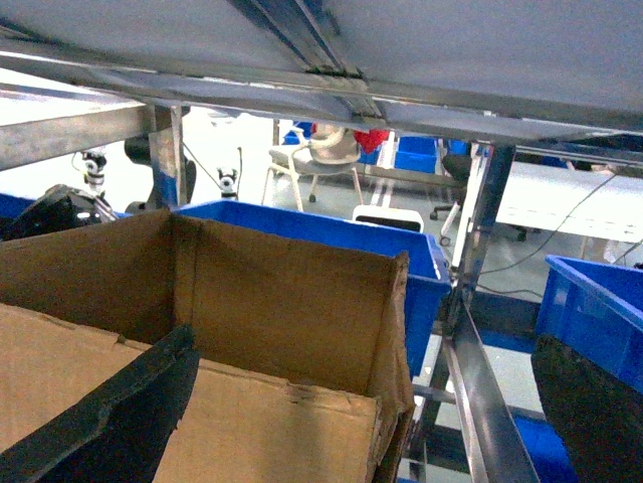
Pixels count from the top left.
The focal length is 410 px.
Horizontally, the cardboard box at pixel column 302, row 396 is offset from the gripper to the left.
